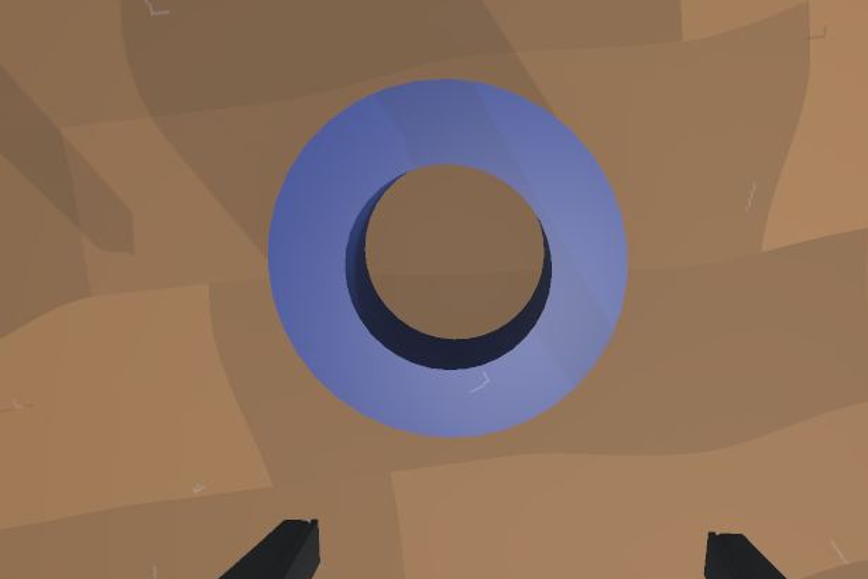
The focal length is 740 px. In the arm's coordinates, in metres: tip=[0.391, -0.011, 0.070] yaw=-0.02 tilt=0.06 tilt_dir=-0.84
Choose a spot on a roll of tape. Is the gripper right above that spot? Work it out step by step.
Roll of tape: pixel (398, 353)
Spot straight below the gripper: (508, 475)
Gap right in the image ~ -0.019 m
Gap up in the image ~ 0.031 m
Image right, in the arm's axes = (cos(yaw), sin(yaw)) = (cos(-0.02), sin(-0.02)) = (1.000, -0.020)
Image up, in the arm's axes = (-sin(yaw), cos(yaw)) = (0.020, 1.000)
Move = gap right * image right + gap up * image up = -0.019 * (1.000, -0.020) + 0.031 * (0.020, 1.000) = (-0.018, 0.031) m
New position = tip + move = (0.391, -0.011) + (-0.018, 0.031) = (0.373, 0.020) m
Length of the move = sqrt((-0.018)**2 + 0.031**2) = 0.036 m
Lined up (within 0.02 m)? 0.036 >= 0.02, so no
